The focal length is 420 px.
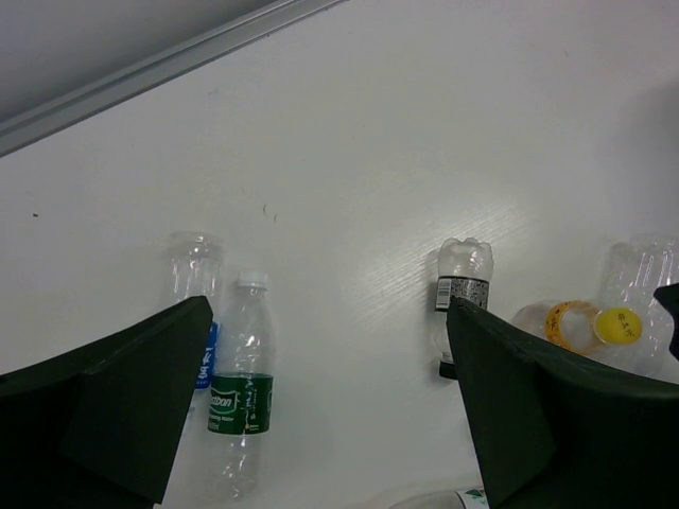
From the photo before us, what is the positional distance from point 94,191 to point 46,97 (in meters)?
0.161

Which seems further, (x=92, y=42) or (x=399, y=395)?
(x=92, y=42)

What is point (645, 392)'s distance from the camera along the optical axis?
6.2 cm

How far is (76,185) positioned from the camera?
0.506m

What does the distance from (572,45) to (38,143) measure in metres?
0.725

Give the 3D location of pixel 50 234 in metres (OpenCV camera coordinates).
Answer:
(-0.350, -0.024, 0.492)

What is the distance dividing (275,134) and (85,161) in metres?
0.238

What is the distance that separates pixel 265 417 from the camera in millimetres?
427

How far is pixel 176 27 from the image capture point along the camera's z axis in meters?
0.553

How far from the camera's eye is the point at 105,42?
0.523 metres

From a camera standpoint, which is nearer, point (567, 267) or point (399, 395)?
point (399, 395)

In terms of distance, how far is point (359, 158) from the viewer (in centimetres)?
53.0

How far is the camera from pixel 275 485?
17.67 inches

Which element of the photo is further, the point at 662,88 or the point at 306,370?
the point at 662,88

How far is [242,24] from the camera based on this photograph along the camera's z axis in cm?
56.9

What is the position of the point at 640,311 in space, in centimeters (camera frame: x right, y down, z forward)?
(36.7, 7.0, 50.8)

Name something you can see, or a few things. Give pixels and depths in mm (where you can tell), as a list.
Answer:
- yellow-capped bottle (610,323): 355 mm
- green-label bottle (242,393): 413 mm
- black-label bottle (462,294)

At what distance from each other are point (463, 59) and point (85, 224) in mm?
533
